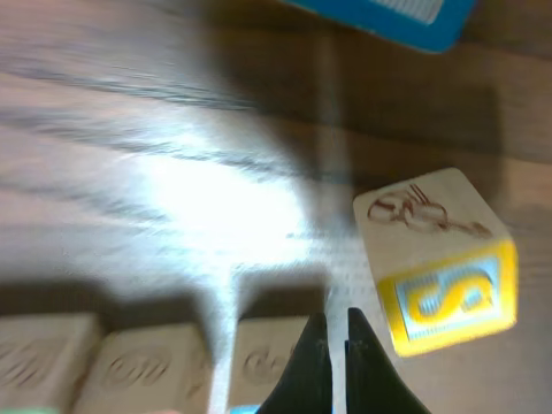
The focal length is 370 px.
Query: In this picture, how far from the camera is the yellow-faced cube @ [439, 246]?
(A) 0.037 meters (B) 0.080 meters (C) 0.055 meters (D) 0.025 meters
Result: B
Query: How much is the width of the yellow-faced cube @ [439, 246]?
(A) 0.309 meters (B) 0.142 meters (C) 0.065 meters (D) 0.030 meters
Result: D
